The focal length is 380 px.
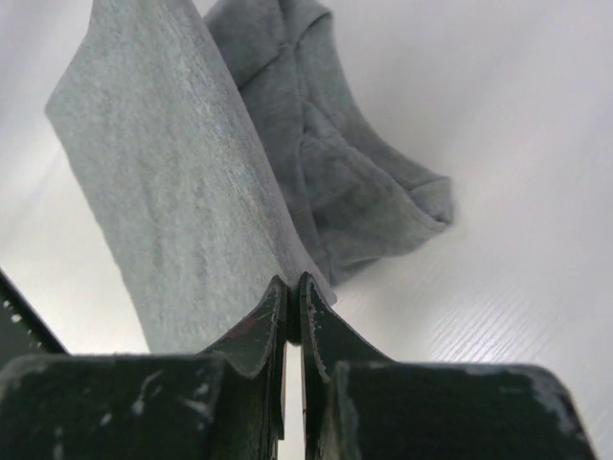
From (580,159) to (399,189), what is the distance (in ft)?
0.350

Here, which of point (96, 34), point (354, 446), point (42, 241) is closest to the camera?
point (354, 446)

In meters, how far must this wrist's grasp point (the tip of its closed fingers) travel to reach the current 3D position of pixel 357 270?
0.112

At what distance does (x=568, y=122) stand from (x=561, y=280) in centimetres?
9.5

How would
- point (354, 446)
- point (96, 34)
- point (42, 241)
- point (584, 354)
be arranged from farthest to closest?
point (42, 241) > point (96, 34) > point (584, 354) > point (354, 446)

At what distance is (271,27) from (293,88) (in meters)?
0.050

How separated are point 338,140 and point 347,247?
0.239 feet

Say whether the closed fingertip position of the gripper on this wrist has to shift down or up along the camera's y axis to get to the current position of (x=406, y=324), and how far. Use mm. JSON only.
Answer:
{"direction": "down", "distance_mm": 39}

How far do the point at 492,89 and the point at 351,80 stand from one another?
9.2 centimetres

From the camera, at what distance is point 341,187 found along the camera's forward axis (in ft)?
0.822

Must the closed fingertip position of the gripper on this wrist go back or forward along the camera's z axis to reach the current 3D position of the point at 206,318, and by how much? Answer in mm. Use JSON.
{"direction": "forward", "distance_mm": 83}

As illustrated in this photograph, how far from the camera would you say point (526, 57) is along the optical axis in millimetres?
233

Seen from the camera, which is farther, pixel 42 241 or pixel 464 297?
pixel 42 241

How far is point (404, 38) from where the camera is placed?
10.05 inches

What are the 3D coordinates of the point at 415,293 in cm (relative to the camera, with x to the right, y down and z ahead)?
(7.0, 3.9, 24.2)

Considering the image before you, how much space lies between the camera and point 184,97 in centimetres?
20.4

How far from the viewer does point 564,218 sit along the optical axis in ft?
0.726

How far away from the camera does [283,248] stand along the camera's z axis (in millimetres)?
151

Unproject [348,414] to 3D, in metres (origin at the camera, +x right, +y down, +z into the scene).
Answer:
(0.004, 0.016, 0.032)

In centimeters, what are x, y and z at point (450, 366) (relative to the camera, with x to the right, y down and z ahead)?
(1.3, 1.2, 3.4)

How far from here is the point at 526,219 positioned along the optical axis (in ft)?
0.745

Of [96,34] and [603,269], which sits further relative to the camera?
[96,34]

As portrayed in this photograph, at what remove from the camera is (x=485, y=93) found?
9.40 inches

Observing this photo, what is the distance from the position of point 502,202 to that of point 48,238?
0.371 m

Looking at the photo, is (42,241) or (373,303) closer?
(373,303)

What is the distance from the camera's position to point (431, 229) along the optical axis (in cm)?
23.9

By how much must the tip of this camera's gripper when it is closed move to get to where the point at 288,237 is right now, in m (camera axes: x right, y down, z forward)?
(-0.004, -0.018, 0.007)
